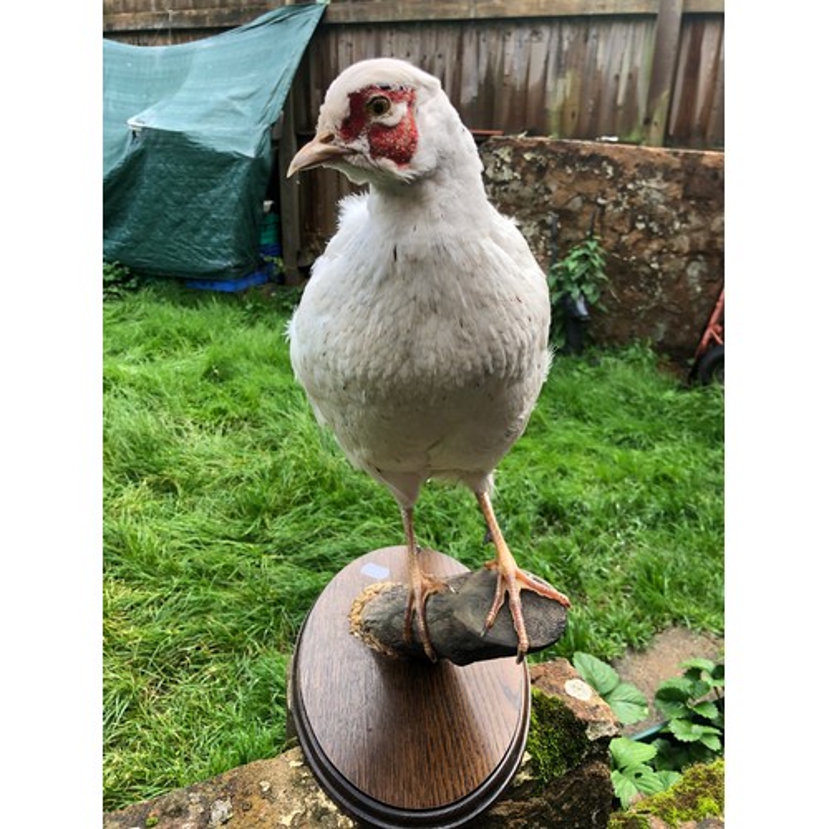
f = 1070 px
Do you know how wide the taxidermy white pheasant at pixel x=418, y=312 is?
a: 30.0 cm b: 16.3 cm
b
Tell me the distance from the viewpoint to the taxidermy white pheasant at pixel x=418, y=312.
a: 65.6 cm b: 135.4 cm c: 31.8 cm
a
